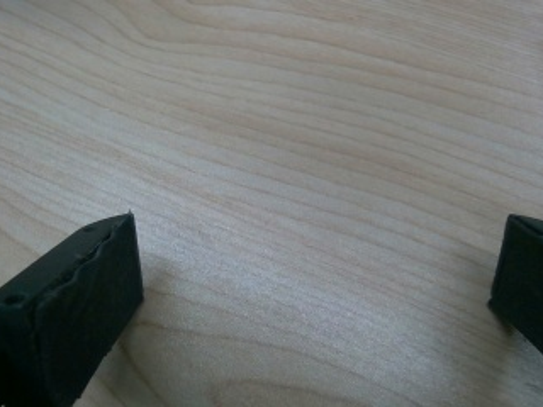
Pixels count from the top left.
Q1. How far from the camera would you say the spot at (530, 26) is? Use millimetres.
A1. 138 mm.

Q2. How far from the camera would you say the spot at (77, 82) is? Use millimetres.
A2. 133 mm.

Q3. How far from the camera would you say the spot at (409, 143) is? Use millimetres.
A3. 116 mm.

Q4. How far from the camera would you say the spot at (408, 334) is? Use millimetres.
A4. 90 mm.

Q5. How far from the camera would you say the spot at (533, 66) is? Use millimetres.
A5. 129 mm.

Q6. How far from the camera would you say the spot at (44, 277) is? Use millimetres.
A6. 59 mm.

